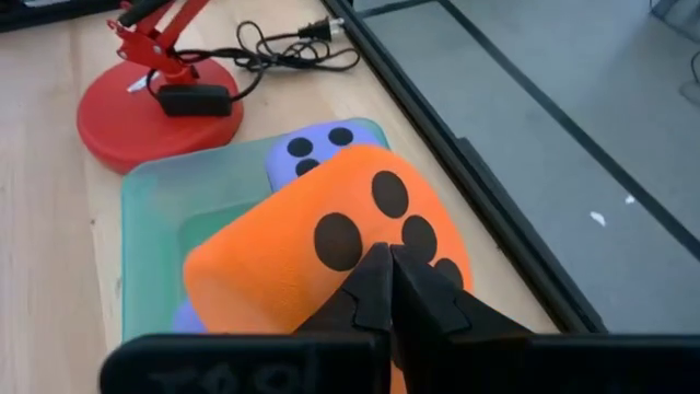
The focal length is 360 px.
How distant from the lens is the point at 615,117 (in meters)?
1.31

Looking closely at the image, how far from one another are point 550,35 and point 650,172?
64.9 cm

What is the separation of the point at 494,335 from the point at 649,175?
61.30 inches

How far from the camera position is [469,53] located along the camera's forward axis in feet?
4.35

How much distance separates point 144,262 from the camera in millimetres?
221

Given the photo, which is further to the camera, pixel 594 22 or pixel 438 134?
pixel 594 22

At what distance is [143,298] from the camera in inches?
8.38

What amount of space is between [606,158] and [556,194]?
0.966ft

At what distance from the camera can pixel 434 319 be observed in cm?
6.4

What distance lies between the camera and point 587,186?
113.9 cm

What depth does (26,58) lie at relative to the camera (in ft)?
0.90

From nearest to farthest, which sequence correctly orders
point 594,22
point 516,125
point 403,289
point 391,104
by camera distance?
point 403,289 < point 391,104 < point 516,125 < point 594,22

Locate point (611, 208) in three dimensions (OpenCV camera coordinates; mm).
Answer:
(816, 26, 1117)

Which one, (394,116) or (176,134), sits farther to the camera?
(394,116)

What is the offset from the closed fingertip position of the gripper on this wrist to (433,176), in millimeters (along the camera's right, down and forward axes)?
(48, -35, 150)

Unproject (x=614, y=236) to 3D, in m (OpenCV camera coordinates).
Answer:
(0.790, 0.111, 1.072)

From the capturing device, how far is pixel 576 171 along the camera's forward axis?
1.16 m

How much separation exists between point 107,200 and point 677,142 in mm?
1720

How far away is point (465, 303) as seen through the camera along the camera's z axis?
0.225 ft

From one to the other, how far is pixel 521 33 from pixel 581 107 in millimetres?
379

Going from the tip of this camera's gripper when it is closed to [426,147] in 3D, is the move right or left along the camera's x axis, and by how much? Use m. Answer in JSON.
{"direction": "right", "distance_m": 0.044}

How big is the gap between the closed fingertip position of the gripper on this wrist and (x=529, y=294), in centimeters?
16.7

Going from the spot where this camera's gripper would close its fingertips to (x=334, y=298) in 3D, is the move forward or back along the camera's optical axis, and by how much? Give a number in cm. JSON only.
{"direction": "back", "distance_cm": 3.8}

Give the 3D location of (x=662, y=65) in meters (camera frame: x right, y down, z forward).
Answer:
(1.229, -0.537, 1.409)

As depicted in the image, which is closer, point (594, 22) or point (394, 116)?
point (394, 116)

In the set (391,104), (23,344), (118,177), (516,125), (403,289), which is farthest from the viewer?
(516,125)

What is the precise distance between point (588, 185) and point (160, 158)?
1.26 meters
